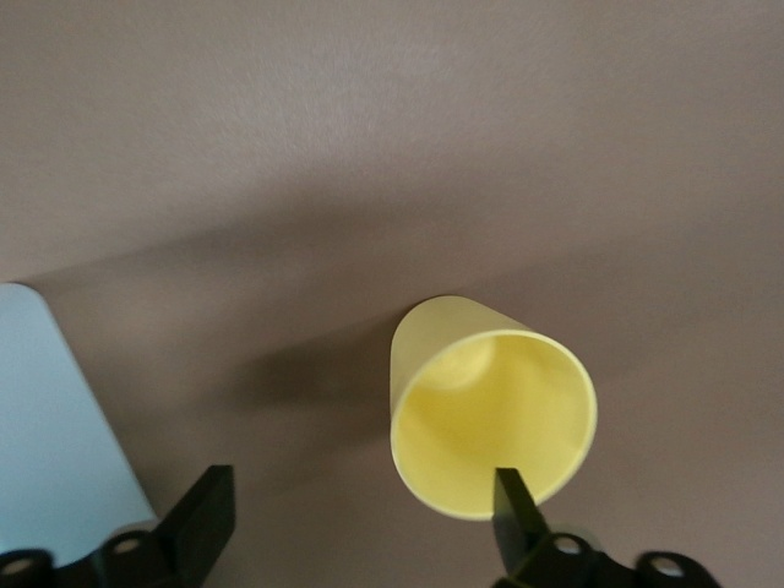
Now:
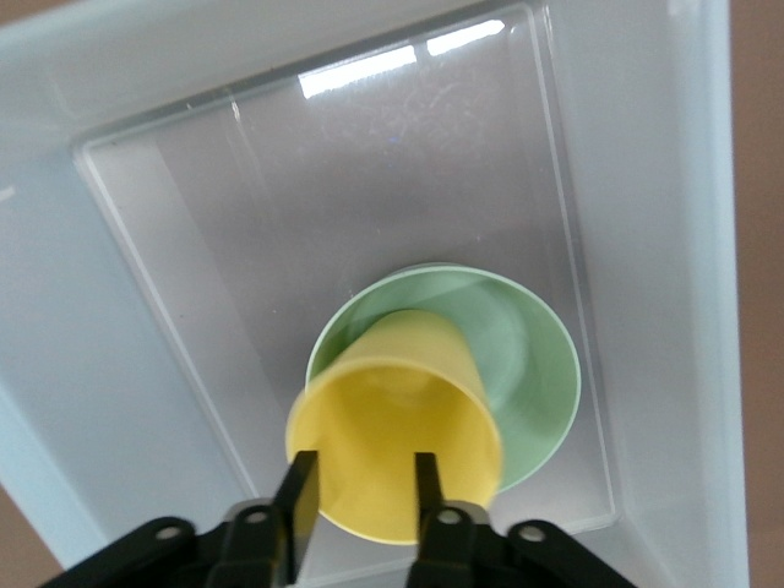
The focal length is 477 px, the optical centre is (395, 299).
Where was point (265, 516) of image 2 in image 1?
on the gripper
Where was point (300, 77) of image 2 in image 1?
out of view
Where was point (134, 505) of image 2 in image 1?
out of view
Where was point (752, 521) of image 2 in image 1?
out of view
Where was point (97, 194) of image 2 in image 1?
out of view
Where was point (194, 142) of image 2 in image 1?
out of view
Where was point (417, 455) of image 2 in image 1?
on the gripper
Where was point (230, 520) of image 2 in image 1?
on the gripper
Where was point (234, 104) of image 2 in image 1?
out of view
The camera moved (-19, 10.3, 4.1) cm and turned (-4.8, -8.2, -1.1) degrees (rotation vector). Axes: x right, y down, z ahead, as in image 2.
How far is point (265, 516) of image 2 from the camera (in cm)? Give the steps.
In image 1: it moves with the camera, so can't triangulate
Depth by eye ≈ 11.7 cm
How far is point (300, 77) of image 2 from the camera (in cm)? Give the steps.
In image 1: out of view, so can't triangulate
Depth by eye ≈ 20.4 cm
